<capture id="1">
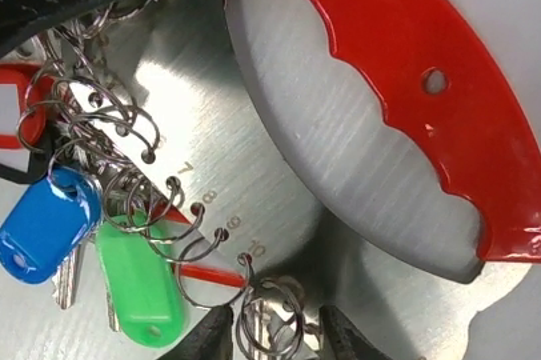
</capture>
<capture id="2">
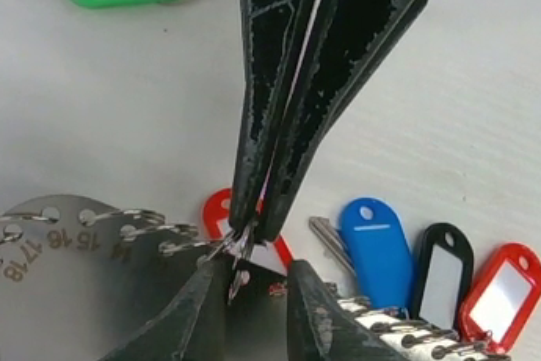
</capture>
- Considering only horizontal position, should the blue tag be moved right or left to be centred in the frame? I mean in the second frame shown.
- left
